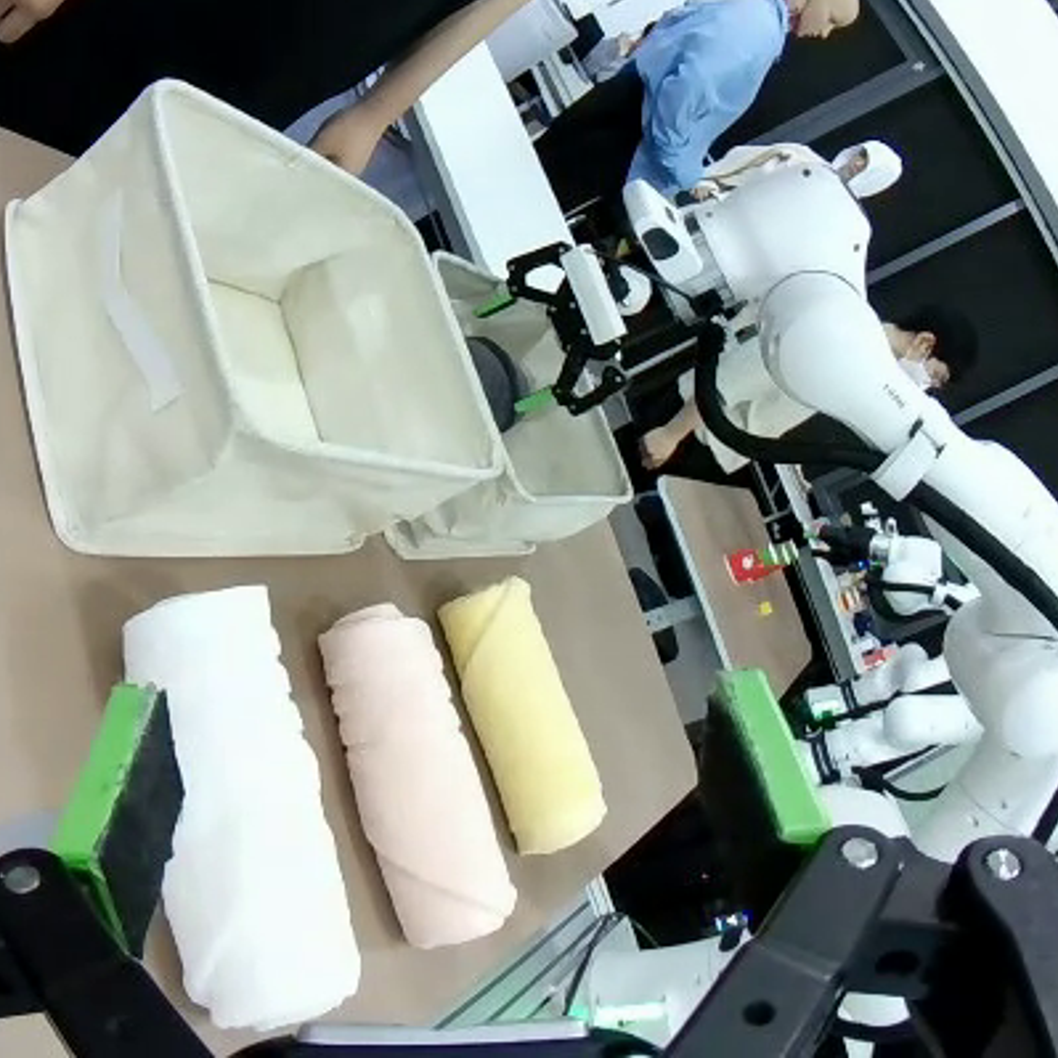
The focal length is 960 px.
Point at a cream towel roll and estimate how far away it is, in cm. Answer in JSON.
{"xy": [420, 794], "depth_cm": 54.3}
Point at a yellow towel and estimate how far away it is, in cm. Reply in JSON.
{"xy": [526, 727], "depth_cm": 69.5}
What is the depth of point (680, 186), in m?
2.227
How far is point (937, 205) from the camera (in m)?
3.521
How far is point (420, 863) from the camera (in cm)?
52.8
